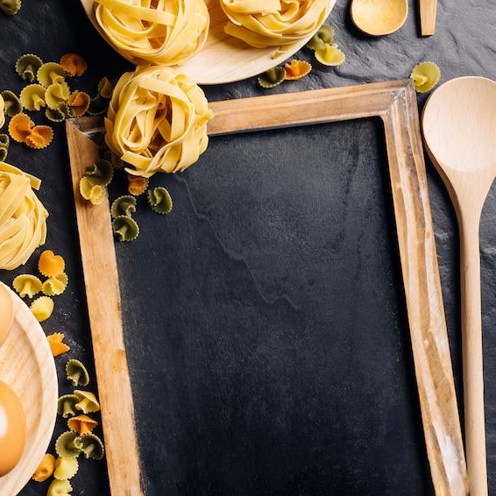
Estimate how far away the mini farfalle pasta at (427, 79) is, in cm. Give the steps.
Opposite edges: (424, 61), (424, 93)
Real size ≈ 2.0 cm
Size in the image = 93 − 61 = 32 px
Focal length ≈ 1360 px
Depth = focal length × real size ÷ size in the image = 1360 × 2.0 ÷ 32 = 85.0 cm
